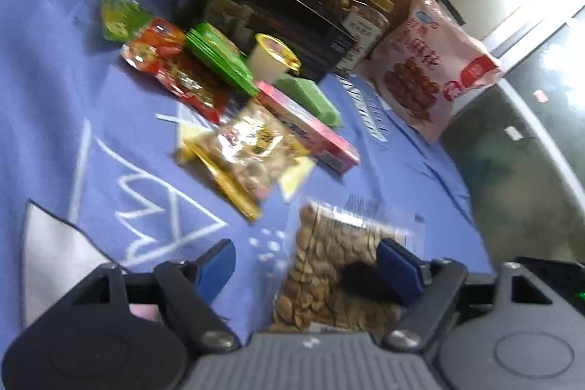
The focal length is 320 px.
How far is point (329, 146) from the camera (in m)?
0.290
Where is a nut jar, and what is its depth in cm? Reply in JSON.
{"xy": [362, 20], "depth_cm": 44.8}
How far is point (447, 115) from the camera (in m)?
0.585
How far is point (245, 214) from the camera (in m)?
0.189
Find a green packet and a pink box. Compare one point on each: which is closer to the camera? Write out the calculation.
Green packet: at (311, 96), depth ≈ 32.5 cm
Pink box: at (311, 130), depth ≈ 28.1 cm
Depths: 28.1 < 32.5
Answer: pink box
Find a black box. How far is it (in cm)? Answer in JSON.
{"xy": [261, 12], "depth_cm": 28.8}
